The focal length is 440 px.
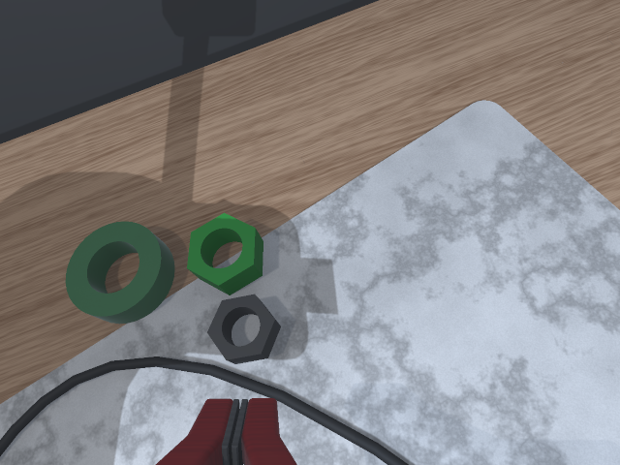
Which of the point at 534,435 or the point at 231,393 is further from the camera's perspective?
the point at 231,393

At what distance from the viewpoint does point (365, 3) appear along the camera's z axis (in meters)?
0.543

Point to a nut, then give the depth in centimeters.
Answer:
(227,324), 23.9 centimeters

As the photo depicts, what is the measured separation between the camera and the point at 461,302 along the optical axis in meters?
0.236

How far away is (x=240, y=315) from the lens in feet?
0.811

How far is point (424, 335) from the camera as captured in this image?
232 millimetres

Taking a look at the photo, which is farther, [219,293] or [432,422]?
[219,293]

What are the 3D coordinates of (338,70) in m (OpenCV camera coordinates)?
(0.021, -0.118, 0.317)

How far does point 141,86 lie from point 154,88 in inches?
9.01

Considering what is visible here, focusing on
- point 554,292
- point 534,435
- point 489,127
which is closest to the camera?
point 534,435

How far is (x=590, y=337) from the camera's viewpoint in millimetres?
220

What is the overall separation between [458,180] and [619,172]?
91 mm

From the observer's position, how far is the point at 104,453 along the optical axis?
230 mm

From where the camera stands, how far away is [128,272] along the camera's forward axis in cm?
27.3

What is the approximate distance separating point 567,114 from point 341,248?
0.167m

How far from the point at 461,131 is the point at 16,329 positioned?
0.304m

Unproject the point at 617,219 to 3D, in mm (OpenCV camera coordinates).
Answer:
(171, -7, 243)

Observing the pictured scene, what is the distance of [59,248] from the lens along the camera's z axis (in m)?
0.288
